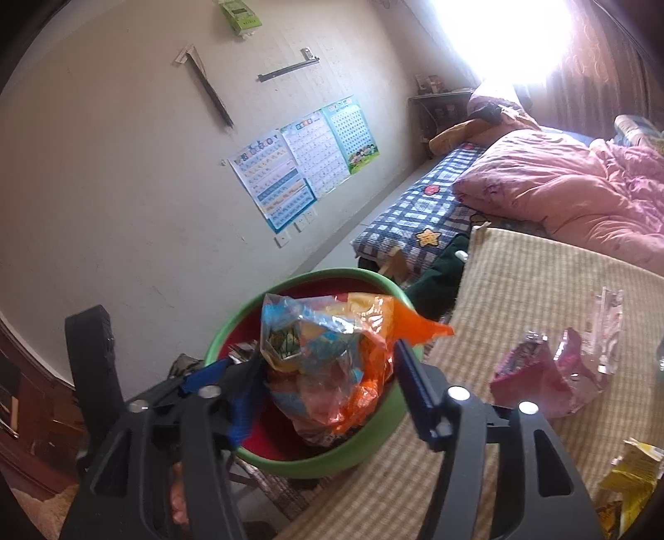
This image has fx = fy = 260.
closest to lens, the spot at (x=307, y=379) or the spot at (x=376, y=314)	the spot at (x=307, y=379)
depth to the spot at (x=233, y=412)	6.8 cm
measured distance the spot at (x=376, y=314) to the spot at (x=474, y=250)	26.5 cm
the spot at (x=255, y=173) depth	136.0 cm
